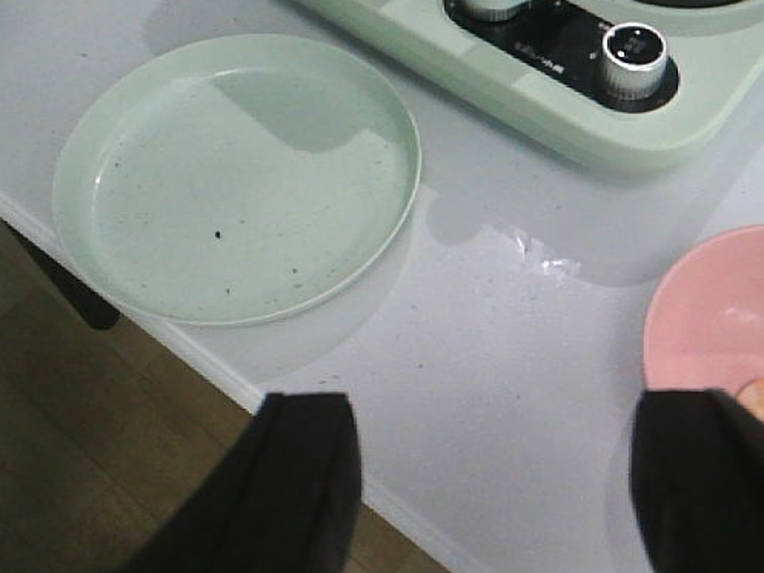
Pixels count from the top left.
the plate at x=239, y=177 how wide
Roughly is fine.

Roughly 7 inches.

Report the depth value at the plate at x=239, y=177. Roughly is fine.

Roughly 16 inches.

